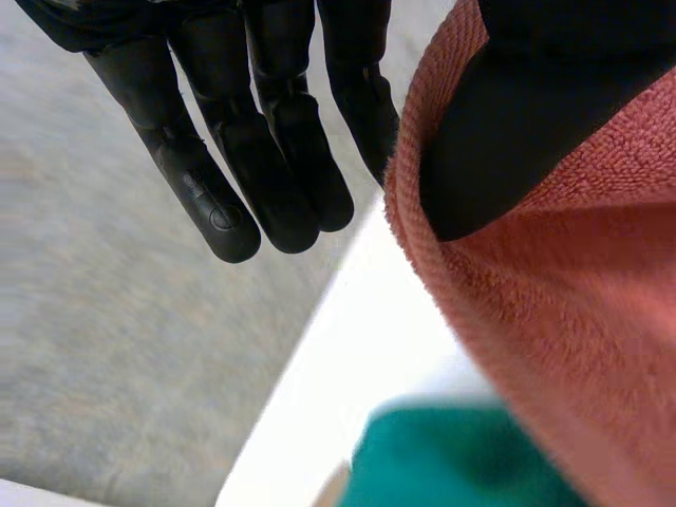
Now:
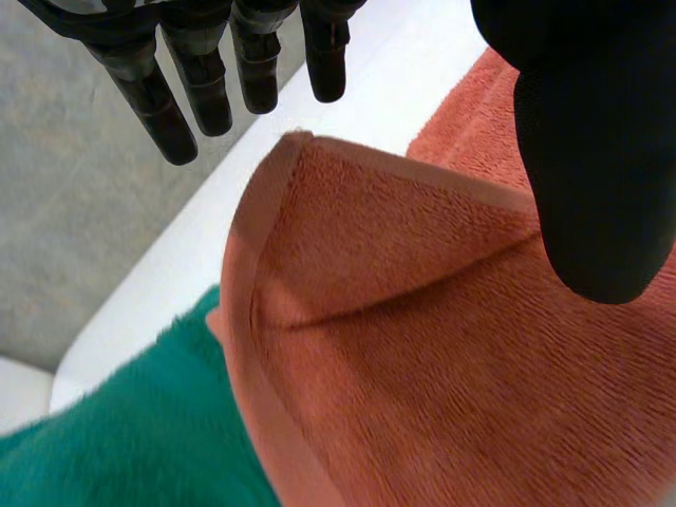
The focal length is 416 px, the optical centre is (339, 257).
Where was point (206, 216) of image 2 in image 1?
[323, 350]
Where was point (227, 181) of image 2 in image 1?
[333, 315]
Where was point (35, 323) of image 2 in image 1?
[187, 482]
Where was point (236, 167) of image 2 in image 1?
[337, 302]
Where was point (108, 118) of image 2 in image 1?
[230, 287]
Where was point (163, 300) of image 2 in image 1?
[304, 435]
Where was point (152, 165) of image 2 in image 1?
[267, 316]
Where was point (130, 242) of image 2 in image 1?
[257, 388]
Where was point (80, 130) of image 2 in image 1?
[211, 301]
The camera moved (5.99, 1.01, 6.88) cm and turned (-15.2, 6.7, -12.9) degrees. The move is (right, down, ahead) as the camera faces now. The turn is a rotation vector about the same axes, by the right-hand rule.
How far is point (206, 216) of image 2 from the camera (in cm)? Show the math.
Match in image 1: (323, 350)
Lens distortion: small
With the camera's turn undone = (323, 350) rotated by (15.2, -6.7, 12.9) degrees = (267, 228)
Parallax in x = 267 - 206 = 61 px
Pixels from centre = 267 - 339 = -72 px
Depth = (focal length · move right - pixels from centre · move ahead) / parallax = (416 · 5.99 - (-72) · 6.88) / 61 = (2491.84 - (-495.36)) / 61 = 2987.2 / 61 = 49.0 cm
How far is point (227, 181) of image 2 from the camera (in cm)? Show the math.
Match in image 1: (333, 315)
Lens distortion: small
With the camera's turn undone = (333, 315) rotated by (15.2, -6.7, 12.9) degrees = (284, 196)
Parallax in x = 284 - 227 = 57 px
Pixels from centre = 284 - 339 = -55 px
Depth = (focal length · move right - pixels from centre · move ahead) / parallax = (416 · 5.99 - (-55) · 6.88) / 57 = (2491.84 - (-378.4)) / 57 = 2870.24 / 57 = 50.4 cm
